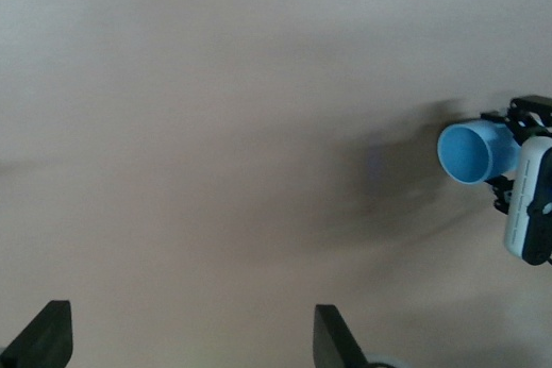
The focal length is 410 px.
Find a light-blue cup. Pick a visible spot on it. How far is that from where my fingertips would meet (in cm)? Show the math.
Where the fingertips would meet: at (193, 327), depth ≈ 16.4 cm
Light-blue cup: at (479, 150), depth ≈ 49.0 cm
Ahead = object depth - fingertip depth = 49.0 - 16.4 = 32.6 cm
Right of the fingertips ≈ 32.1 cm
Down from the fingertips ≈ -8.7 cm
Total distance = √(ahead² + right² + down²) = √(32.6² + 32.1² + (-8.7)²) = 46.6 cm
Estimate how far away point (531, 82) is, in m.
0.543
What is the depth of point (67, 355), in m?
0.150
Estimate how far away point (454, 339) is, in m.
0.679
